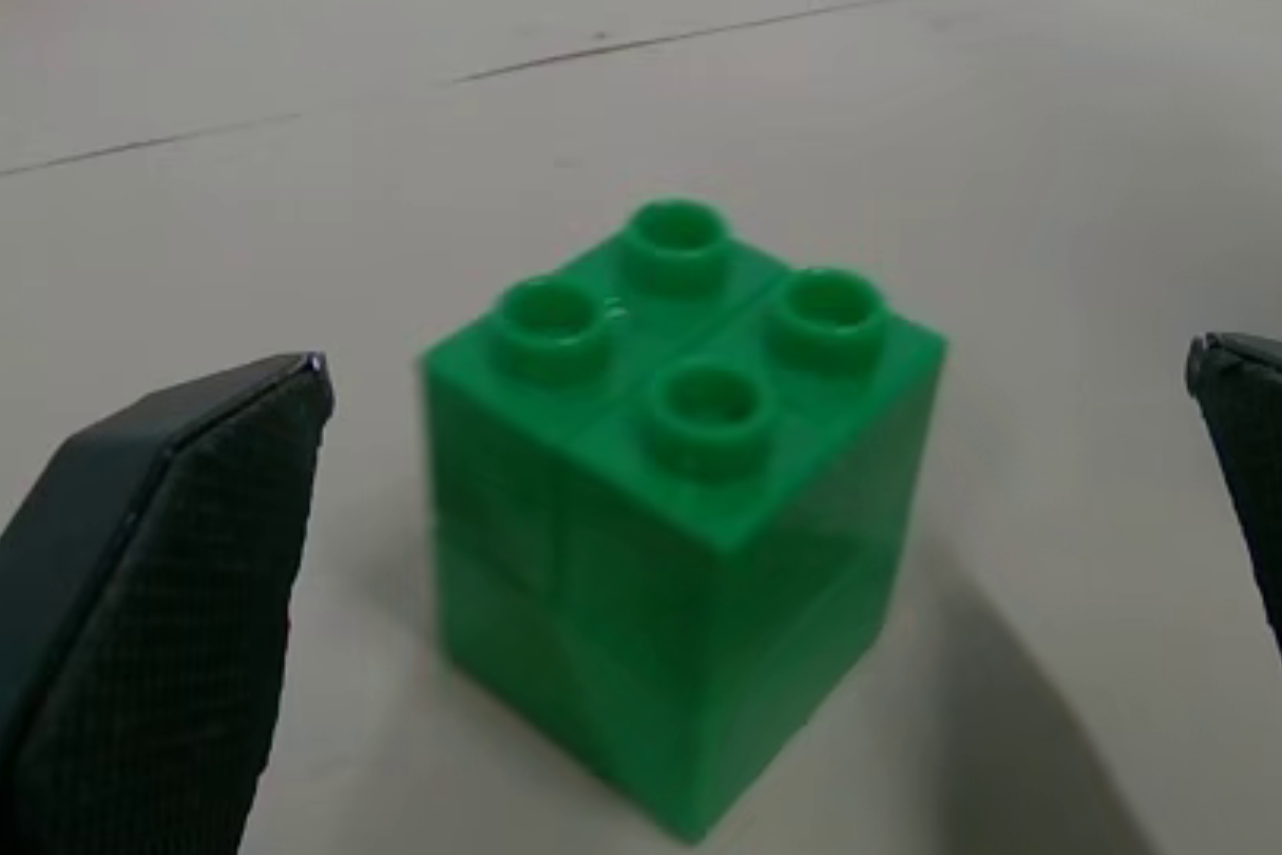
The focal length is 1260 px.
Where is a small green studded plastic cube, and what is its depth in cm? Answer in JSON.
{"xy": [682, 495], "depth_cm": 8.9}
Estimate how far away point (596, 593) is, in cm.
9.7
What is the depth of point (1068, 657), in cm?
11.9
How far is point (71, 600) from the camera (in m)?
0.063
